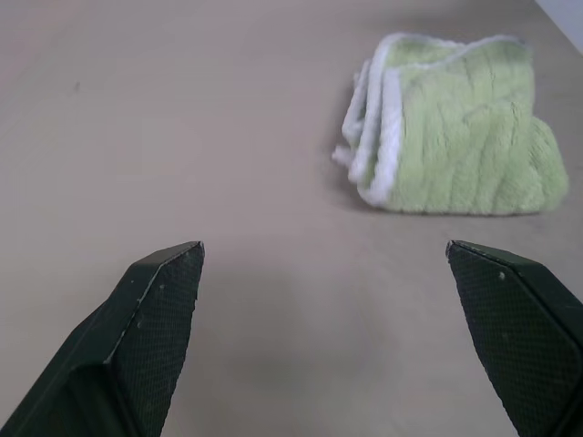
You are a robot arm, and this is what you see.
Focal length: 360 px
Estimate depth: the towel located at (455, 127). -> Approximately 7.4 inches.
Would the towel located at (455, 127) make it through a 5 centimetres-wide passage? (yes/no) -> no
